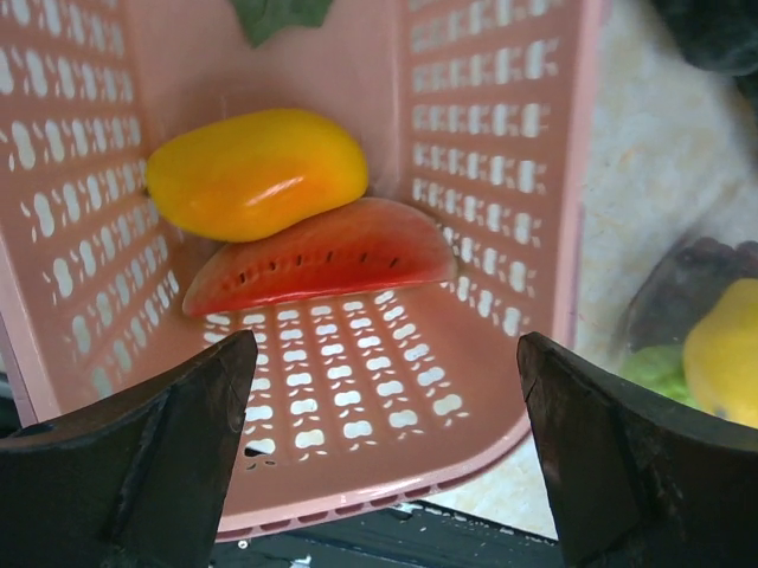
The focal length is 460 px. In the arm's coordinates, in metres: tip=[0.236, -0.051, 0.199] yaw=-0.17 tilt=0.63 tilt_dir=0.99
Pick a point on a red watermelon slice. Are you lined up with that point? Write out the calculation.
Red watermelon slice: pixel (320, 255)
Going straight down, the gripper lands at: (332, 262)
Gap right in the picture ≈ -0.006 m
Gap up in the picture ≈ 0.003 m
Picture right, in the arm's axes = (cos(yaw), sin(yaw)) = (cos(-0.17), sin(-0.17)) = (0.986, -0.169)
Picture up, in the arm's axes = (-sin(yaw), cos(yaw)) = (0.169, 0.986)
Move = gap right × picture right + gap up × picture up = -0.006 × (0.986, -0.169) + 0.003 × (0.169, 0.986) = (-0.005, 0.004) m
Target = tip + move = (0.236, -0.051) + (-0.005, 0.004) = (0.231, -0.047) m
Distance to move = √((-0.005)² + 0.004²) = 0.006 m
Lined up (within 0.02 m)? 0.006 < 0.02, so yes
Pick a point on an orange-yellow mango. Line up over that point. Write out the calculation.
Orange-yellow mango: pixel (255, 174)
Going straight down, the gripper lands at: (332, 262)
Gap right in the picture ≈ -0.037 m
Gap up in the picture ≈ 0.047 m
Picture right, in the arm's axes = (cos(yaw), sin(yaw)) = (cos(-0.17), sin(-0.17)) = (0.986, -0.169)
Picture up, in the arm's axes = (-sin(yaw), cos(yaw)) = (0.169, 0.986)
Move = gap right × picture right + gap up × picture up = -0.037 × (0.986, -0.169) + 0.047 × (0.169, 0.986) = (-0.029, 0.053) m
Target = tip + move = (0.236, -0.051) + (-0.029, 0.053) = (0.207, 0.002) m
Distance to move = √((-0.029)² + 0.053²) = 0.060 m
Lined up already (within 0.02 m)? 0.060 ≥ 0.02, so no
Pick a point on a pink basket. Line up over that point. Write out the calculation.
Pink basket: pixel (509, 237)
Going straight down, the gripper lands at: (332, 262)
Gap right in the picture ≈ 0.074 m
Gap up in the picture ≈ 0.021 m
Picture right, in the arm's axes = (cos(yaw), sin(yaw)) = (cos(-0.17), sin(-0.17)) = (0.986, -0.169)
Picture up, in the arm's axes = (-sin(yaw), cos(yaw)) = (0.169, 0.986)
Move = gap right × picture right + gap up × picture up = 0.074 × (0.986, -0.169) + 0.021 × (0.169, 0.986) = (0.077, 0.008) m
Target = tip + move = (0.236, -0.051) + (0.077, 0.008) = (0.313, -0.043) m
Distance to move = √(0.077² + 0.008²) = 0.077 m
Lined up already (within 0.02 m)? 0.077 ≥ 0.02, so no
